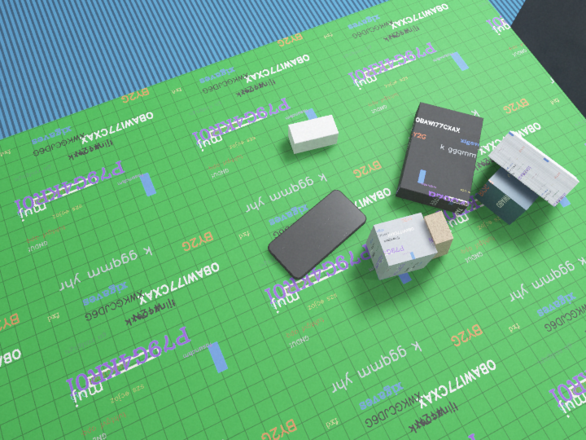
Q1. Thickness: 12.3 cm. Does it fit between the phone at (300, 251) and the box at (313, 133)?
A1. no

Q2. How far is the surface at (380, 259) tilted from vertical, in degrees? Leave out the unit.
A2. 0

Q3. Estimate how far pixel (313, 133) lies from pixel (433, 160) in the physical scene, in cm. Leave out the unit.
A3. 18.6

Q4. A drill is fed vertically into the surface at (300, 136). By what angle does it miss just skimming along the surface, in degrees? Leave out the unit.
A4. 90

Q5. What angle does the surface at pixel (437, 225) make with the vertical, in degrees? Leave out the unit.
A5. 77

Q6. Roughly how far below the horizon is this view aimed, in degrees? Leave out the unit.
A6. 68

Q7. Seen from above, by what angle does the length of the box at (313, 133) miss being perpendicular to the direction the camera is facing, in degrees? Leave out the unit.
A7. 16

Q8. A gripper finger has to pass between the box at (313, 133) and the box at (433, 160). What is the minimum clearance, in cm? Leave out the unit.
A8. 11.0

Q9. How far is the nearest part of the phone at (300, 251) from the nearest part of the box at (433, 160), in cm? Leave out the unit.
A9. 6.0

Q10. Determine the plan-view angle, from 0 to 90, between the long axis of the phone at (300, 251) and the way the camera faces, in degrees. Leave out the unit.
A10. 45

